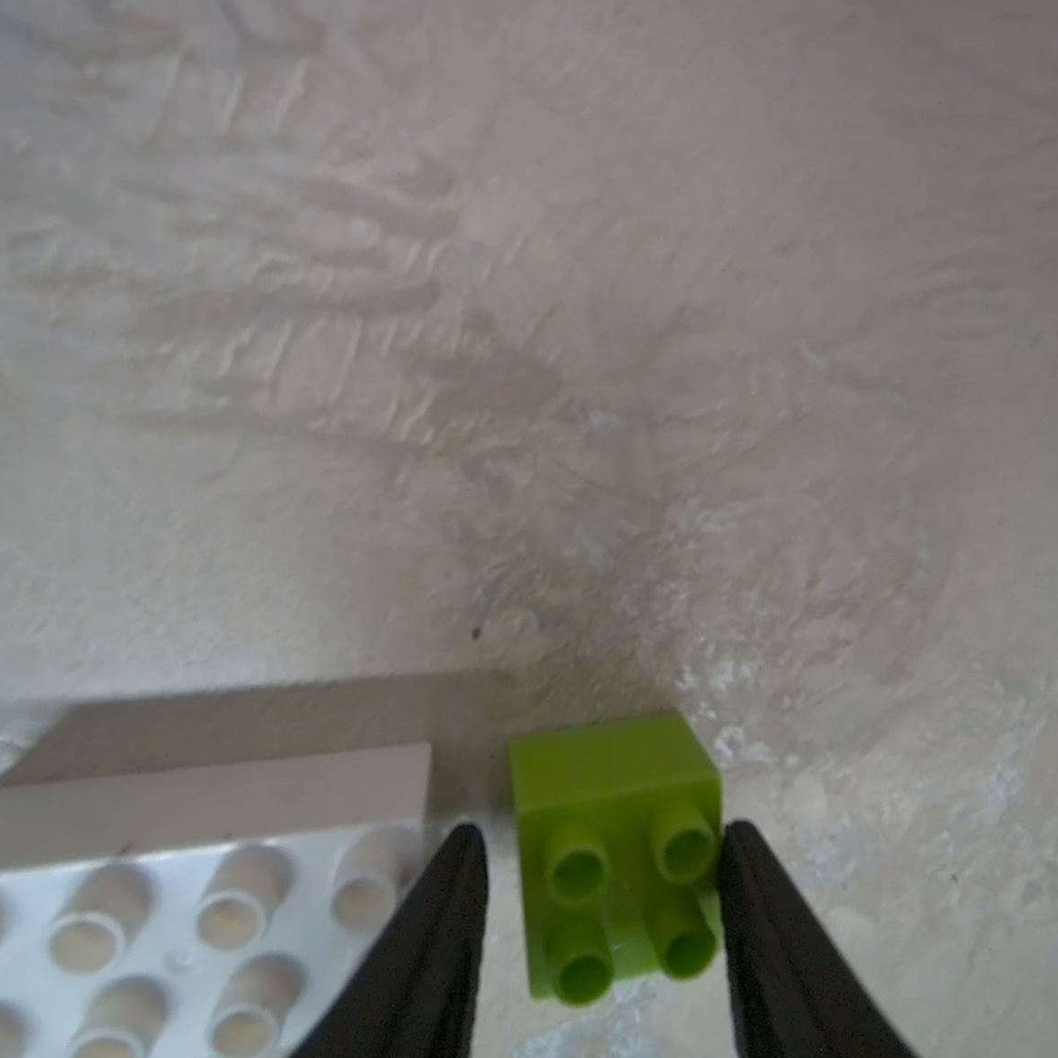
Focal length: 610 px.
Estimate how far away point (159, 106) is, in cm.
8.1
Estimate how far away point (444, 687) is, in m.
0.102
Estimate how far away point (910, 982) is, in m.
0.144
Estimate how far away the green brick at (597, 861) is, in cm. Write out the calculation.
Physical span ≈ 2.8 cm
Opposite edges: (522, 868), (718, 851)
Span in the image = √((718 - 522)² + (868 - 851)²) = 197 px
Distance = focal length × physical span / span in the image = 610 × 2.8 / 197 = 8.7 cm
